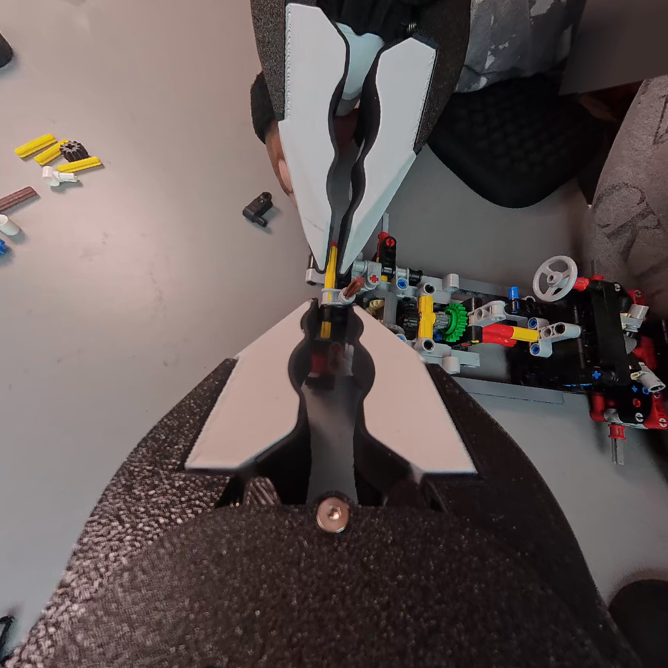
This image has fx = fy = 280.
Question: Of the two, the long lego chassis at [601, 332] and the black connector at [258, 208], which one is farther back? Answer in a sentence.
Answer: My answer is the black connector.

Question: What distance is the yellow axle at [331, 263] from the camera at? Answer in a sentence.
Answer: It's roughly 14.0 cm from the lens.

Question: At what distance from the camera does the green gear at [454, 321] appear? Tell me briefly.
Answer: Looks like 15.5 cm.

Question: If I'm looking through this camera, how far away is point [623, 559]? Answer in a sentence.
Answer: The camera is 15.6 cm from point [623, 559].

Question: checking depth order, point [434, 264] or the white steering wheel at [554, 277] nearer the camera? Answer in a sentence.
Answer: That would be the white steering wheel at [554, 277].

Question: What is the distance between the camera and the small grey connector at [334, 296]? Tell me briefly.
Answer: Around 13.7 cm.

Question: Let me know the depth of point [537, 299]. Answer in a sentence.
Answer: That's 20.7 cm.

Question: Under 8 cm from the camera, point [15, 573]?
Answer: no

